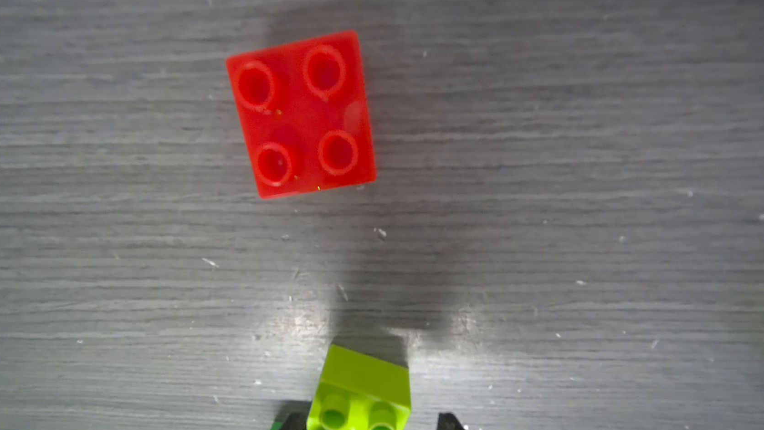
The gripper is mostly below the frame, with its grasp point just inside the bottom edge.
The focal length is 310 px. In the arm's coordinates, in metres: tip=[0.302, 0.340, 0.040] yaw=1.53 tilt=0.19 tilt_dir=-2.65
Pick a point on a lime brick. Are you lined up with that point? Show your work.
Lime brick: at (359, 427)
Going straight down, the gripper lands at: (383, 412)
Error right in the image ≈ -0.008 m
Error up in the image ≈ -0.006 m
Image right, in the arm's axes = (cos(yaw), sin(yaw)) = (cos(1.53), sin(1.53)) = (0.041, 0.999)
Image up, in the arm's axes = (-sin(yaw), cos(yaw)) = (-0.999, 0.041)
Move = error right × image right + error up × image up = -0.008 × (0.041, 0.999) + (-0.006) × (-0.999, 0.041) = (0.006, -0.008) m
New position = tip + move = (0.302, 0.340) + (0.006, -0.008) = (0.308, 0.332) m
Length of the move = √(0.006² + (-0.008)²) = 0.010 m
Lined up (within 0.02 m)? 0.010 < 0.02, so yes
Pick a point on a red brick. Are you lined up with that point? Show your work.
Red brick: at (301, 114)
Going straight down, the gripper lands at: (383, 412)
Error right in the image ≈ -0.020 m
Error up in the image ≈ 0.084 m
Image right, in the arm's axes = (cos(yaw), sin(yaw)) = (cos(1.53), sin(1.53)) = (0.041, 0.999)
Image up, in the arm's axes = (-sin(yaw), cos(yaw)) = (-0.999, 0.041)
Move = error right × image right + error up × image up = -0.020 × (0.041, 0.999) + 0.084 × (-0.999, 0.041) = (-0.085, -0.017) m
New position = tip + move = (0.302, 0.340) + (-0.085, -0.017) = (0.217, 0.323) m
Length of the move = √((-0.085)² + (-0.017)²) = 0.087 m
Lined up (within 0.02 m)? 0.087 ≥ 0.02, so no
